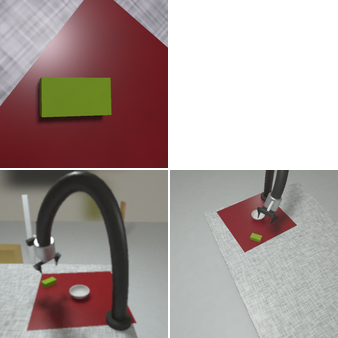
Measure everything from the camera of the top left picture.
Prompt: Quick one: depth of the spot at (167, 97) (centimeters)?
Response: 25.3 centimeters

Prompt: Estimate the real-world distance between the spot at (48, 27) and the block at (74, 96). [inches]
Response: 2.9 inches

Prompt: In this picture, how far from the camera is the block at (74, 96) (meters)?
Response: 0.203 meters

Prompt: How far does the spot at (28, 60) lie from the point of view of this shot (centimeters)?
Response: 21.7 centimeters

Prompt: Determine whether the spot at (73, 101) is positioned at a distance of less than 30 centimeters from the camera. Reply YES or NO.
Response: YES

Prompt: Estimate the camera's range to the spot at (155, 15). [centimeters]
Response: 25.7 centimeters

